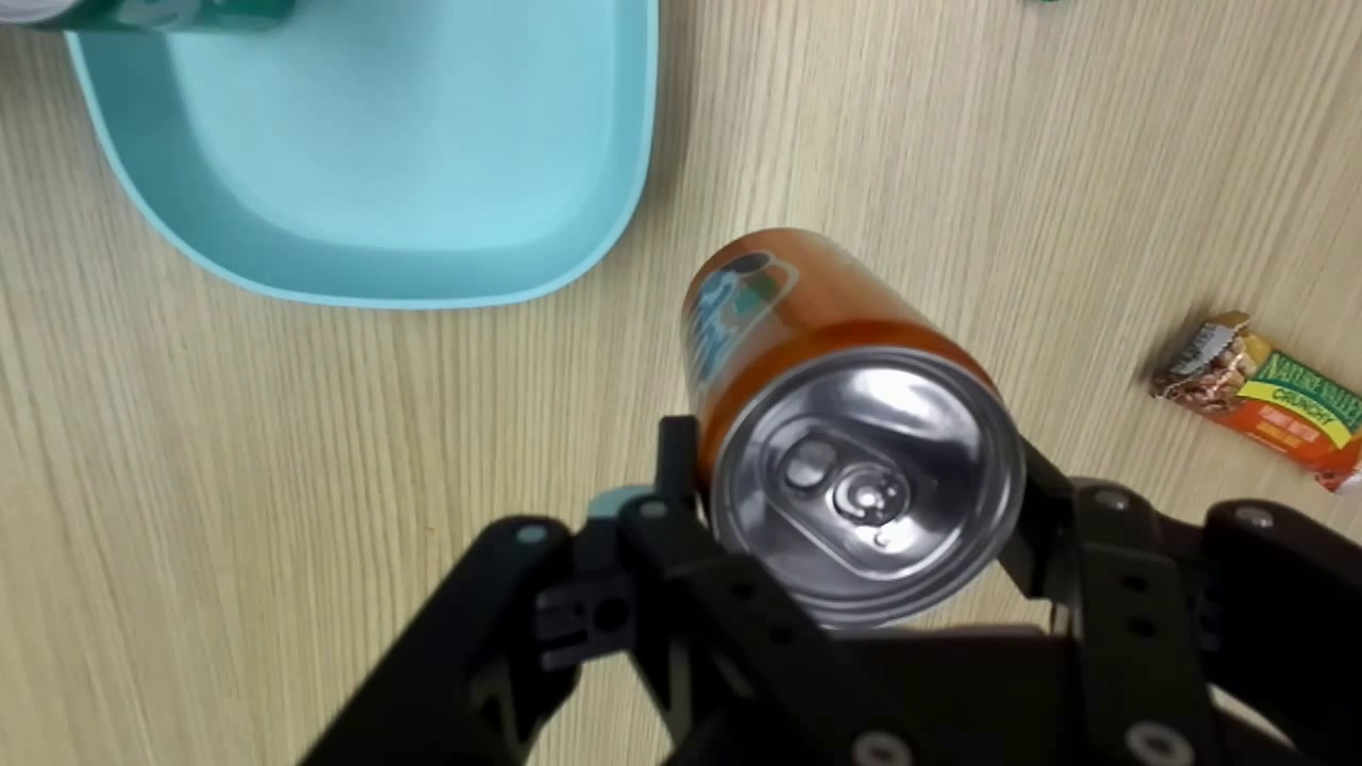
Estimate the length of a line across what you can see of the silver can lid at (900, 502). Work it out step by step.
Physical span ~ 5.1 cm
Edges: (764, 390), (982, 569)
Span in the image = sqrt((982 - 764)**2 + (569 - 390)**2) = 282 px
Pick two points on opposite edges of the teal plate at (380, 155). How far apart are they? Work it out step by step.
Physical span ~ 17.9 cm
Edges: (106, 154), (648, 154)
Span in the image = 648 - 106 = 542 px
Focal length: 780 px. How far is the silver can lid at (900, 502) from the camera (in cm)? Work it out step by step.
Depth = focal length * physical span / span in the image = 780 * 5.1 / 282 = 14.1 cm
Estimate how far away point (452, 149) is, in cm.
29.8
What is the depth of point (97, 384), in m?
0.327
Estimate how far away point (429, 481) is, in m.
0.356
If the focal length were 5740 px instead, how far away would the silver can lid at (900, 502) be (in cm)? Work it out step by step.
Depth = focal length * physical span / span in the image = 5740 * 5.1 / 282 = 103.8 cm
